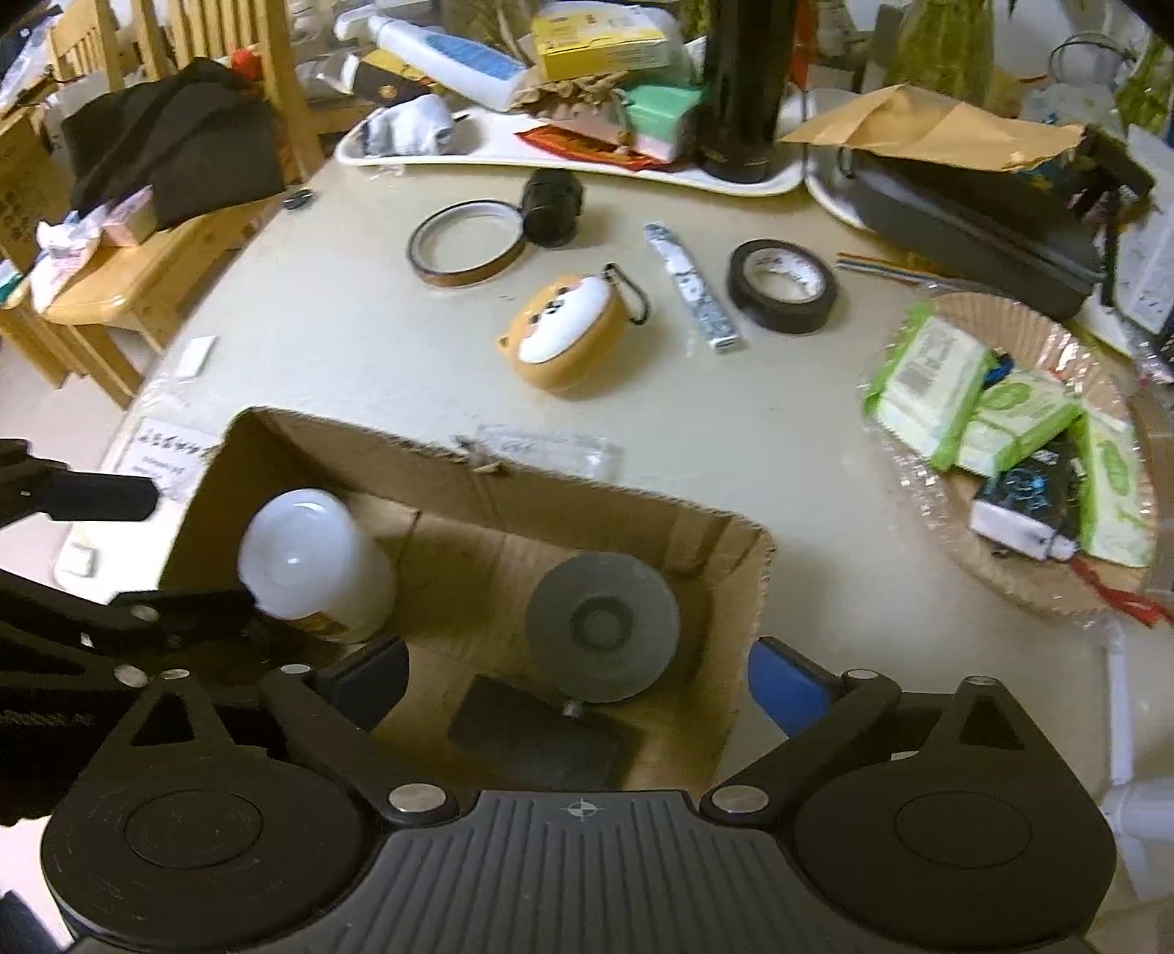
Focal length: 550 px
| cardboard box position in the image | 513,477 |
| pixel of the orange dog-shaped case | 566,342 |
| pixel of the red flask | not in view |
